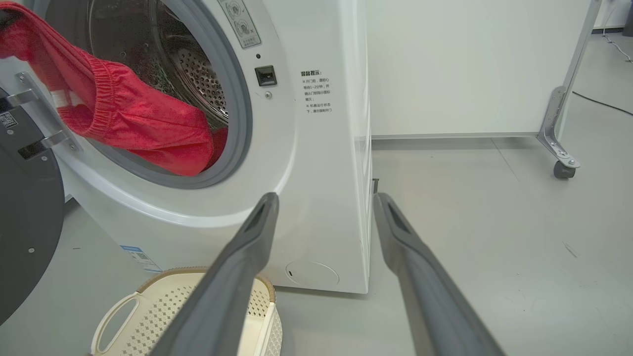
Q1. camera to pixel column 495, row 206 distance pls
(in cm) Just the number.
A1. 68.2

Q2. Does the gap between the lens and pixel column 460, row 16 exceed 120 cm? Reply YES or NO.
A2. NO

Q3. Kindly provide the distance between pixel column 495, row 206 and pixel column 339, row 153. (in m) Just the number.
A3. 0.618

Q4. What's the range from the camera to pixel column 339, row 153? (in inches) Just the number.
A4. 12.0

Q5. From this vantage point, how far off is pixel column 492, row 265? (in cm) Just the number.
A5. 54.8

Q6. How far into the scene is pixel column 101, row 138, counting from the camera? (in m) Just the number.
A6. 0.274

